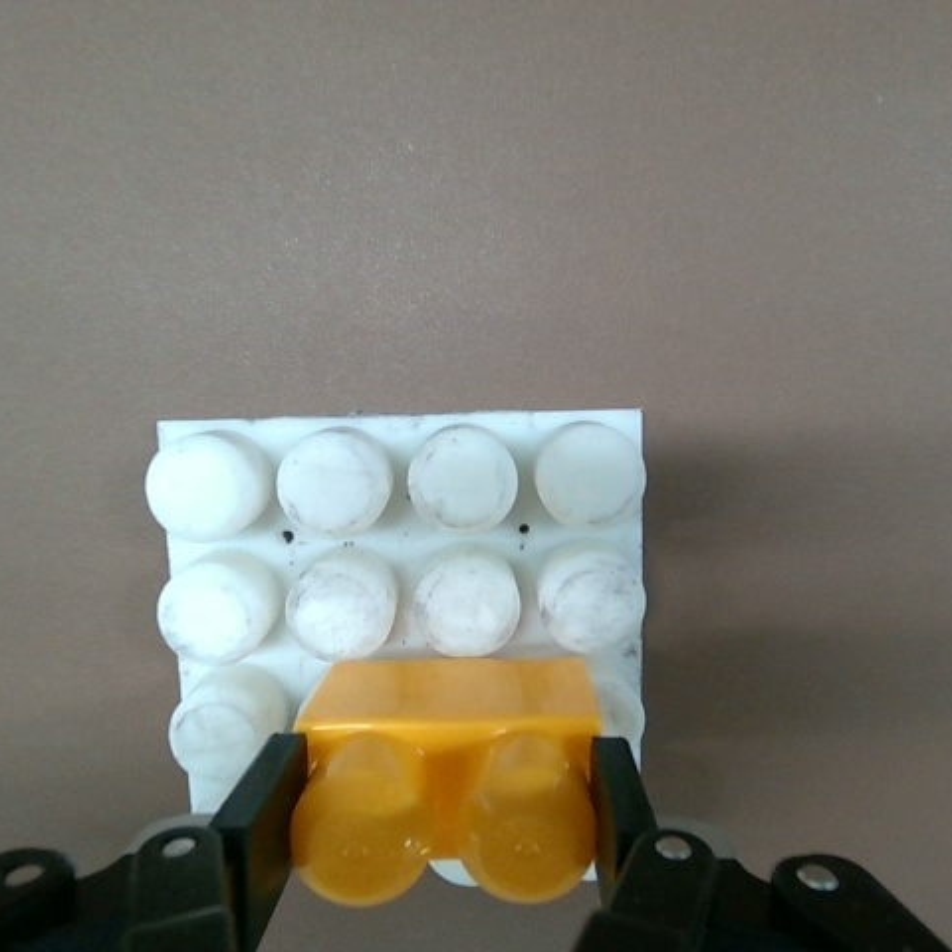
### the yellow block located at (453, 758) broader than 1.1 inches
yes

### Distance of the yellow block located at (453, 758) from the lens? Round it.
15 centimeters

